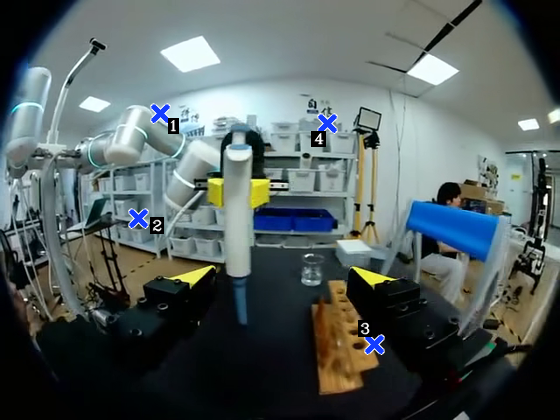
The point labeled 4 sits 2.31 m from the camera.
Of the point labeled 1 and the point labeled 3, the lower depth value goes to the point labeled 3.
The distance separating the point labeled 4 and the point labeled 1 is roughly 2.83 m.
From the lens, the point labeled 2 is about 2.17 m away.
